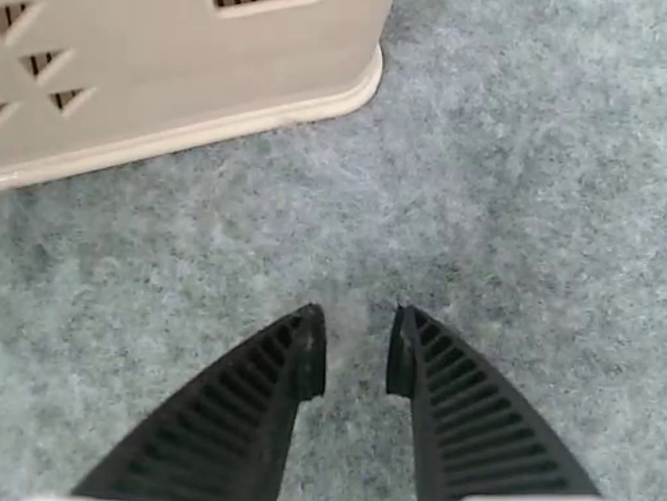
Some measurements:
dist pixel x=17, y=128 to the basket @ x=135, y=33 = 0.04 m
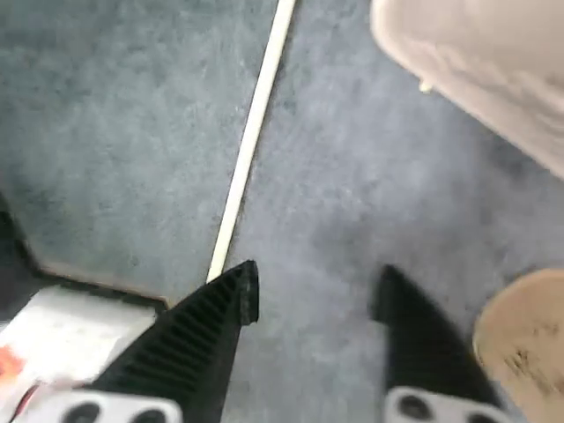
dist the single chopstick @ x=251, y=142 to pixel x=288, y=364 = 0.12 m
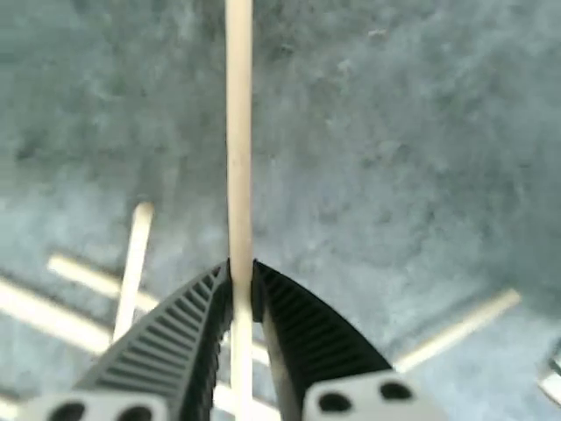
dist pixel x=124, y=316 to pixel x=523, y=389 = 0.22 m
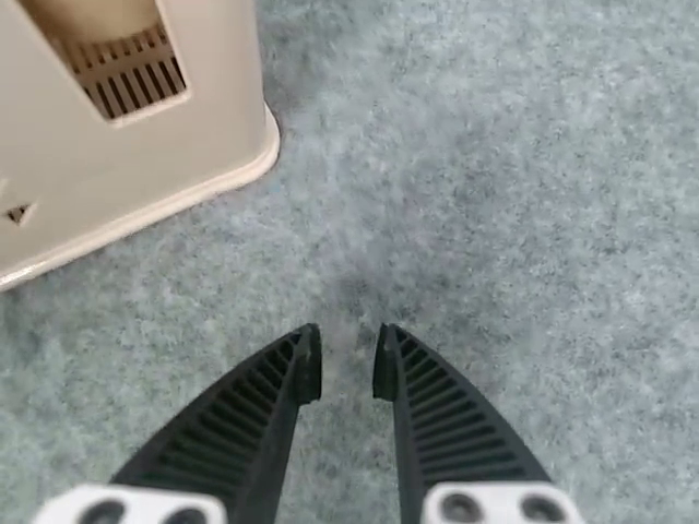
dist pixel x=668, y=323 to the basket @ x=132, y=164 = 0.19 m
